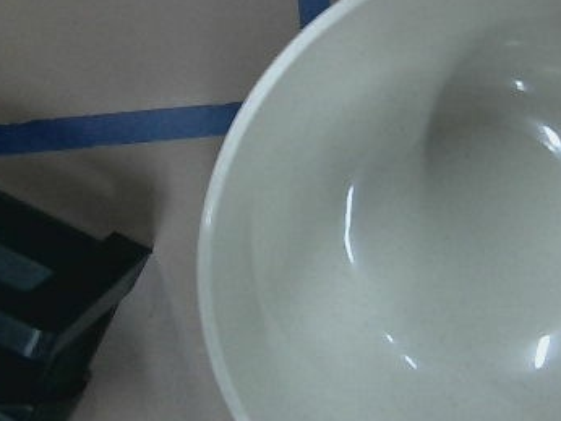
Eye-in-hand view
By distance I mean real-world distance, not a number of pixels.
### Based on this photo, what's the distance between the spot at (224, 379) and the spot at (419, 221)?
Straight line: 9 centimeters.

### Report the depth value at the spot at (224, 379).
About 19 centimeters from the camera.

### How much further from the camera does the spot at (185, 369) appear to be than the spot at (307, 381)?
My estimate is 4 centimeters.

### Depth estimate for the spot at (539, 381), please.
Roughly 23 centimeters.

